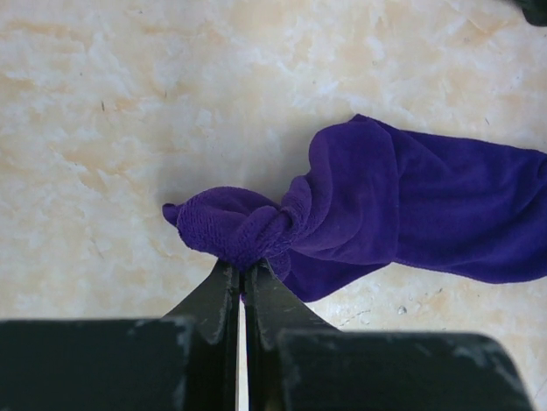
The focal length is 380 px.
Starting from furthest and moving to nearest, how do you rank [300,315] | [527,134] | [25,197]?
[527,134] → [25,197] → [300,315]

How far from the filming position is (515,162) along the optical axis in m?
0.386

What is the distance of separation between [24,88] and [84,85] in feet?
0.167

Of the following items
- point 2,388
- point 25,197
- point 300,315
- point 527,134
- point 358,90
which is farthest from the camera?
point 527,134

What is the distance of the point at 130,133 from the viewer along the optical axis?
0.325 m

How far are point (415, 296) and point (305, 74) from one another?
9.27 inches

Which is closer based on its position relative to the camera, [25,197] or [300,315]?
[300,315]

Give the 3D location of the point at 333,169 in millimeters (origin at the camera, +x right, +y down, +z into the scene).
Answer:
(50, -30, 327)

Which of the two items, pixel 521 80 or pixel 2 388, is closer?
pixel 2 388

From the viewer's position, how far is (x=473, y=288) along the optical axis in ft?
1.265

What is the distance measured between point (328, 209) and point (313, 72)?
0.138m

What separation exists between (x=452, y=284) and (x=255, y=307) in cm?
34.8

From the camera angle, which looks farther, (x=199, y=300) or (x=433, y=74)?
(x=433, y=74)

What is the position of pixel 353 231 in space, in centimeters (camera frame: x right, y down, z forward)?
(6.5, 2.2, 31.8)

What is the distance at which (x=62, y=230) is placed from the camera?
12.31 inches

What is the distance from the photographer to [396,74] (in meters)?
0.374

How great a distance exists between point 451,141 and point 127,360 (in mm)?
396

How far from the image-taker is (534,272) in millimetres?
383

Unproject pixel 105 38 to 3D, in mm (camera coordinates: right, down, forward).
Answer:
(-149, -147, 322)

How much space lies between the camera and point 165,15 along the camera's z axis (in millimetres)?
332

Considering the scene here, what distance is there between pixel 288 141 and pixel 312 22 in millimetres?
116

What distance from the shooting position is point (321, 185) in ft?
1.019

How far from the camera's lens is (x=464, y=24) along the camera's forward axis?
1.276ft
